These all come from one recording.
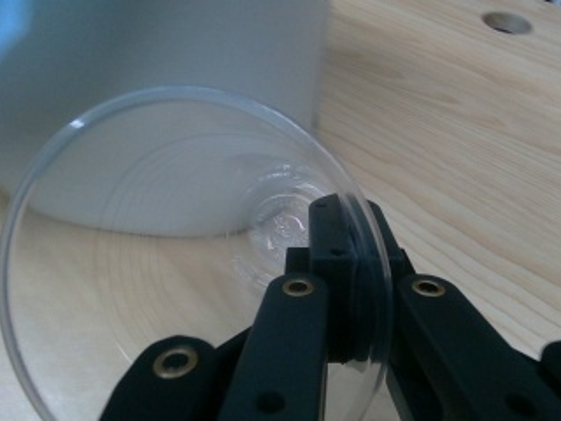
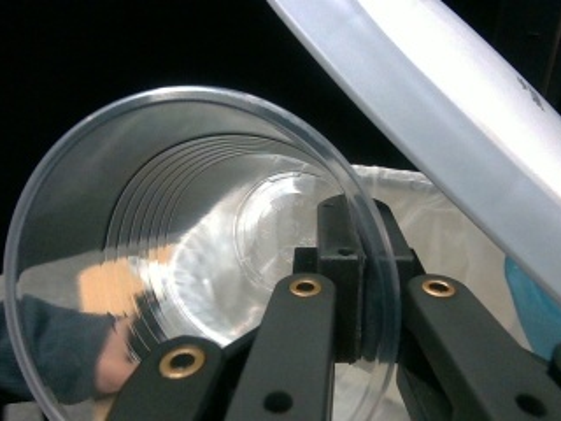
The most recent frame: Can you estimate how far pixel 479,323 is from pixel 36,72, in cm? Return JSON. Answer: {"value_cm": 78.9}
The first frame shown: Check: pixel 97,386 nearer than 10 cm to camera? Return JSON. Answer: {"value": false}
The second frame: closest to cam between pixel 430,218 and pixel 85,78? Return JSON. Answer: {"value": "pixel 430,218"}
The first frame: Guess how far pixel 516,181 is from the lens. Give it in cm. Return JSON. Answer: {"value_cm": 23.4}
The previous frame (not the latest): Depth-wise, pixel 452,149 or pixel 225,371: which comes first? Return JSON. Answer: {"value": "pixel 225,371"}
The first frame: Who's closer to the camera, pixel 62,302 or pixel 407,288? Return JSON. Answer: {"value": "pixel 407,288"}
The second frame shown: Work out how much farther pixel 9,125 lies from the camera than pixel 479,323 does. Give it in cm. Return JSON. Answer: {"value_cm": 63.7}
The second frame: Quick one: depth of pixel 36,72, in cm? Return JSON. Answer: {"value_cm": 66.7}
